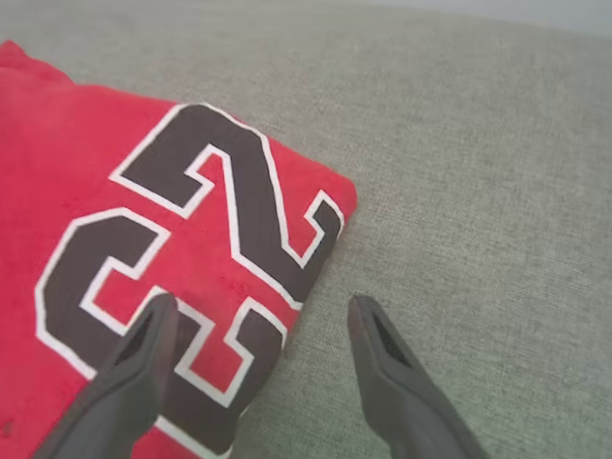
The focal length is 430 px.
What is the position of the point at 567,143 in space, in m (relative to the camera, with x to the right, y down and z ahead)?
(0.111, -0.036, 0.195)

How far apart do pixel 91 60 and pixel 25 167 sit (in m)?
0.154

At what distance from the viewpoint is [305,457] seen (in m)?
0.128

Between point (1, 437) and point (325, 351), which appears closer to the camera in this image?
point (1, 437)

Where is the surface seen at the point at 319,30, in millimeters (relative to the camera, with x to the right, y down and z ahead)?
(8, -120, 262)

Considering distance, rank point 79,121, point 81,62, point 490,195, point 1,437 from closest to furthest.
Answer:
point 1,437 < point 79,121 < point 490,195 < point 81,62

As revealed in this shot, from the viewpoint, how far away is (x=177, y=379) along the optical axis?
0.106 metres

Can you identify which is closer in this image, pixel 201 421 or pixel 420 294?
pixel 201 421

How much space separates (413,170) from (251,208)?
0.276 feet

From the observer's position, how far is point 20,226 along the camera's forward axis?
12.6 cm

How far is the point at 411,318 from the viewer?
0.150 meters

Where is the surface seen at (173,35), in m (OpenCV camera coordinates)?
(-0.085, -0.125, 0.269)

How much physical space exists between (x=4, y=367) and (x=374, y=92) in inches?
7.61

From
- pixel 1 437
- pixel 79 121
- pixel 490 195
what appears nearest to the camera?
pixel 1 437

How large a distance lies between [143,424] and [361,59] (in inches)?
8.49

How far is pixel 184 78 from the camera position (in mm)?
237

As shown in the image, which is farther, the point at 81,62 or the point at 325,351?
the point at 81,62

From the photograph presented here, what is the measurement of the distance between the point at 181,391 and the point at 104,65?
0.735ft

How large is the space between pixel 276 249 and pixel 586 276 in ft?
0.355

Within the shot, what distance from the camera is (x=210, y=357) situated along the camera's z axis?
112 mm

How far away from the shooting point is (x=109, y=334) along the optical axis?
0.109 m

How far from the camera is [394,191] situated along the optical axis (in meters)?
0.181

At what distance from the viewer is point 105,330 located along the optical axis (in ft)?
0.358
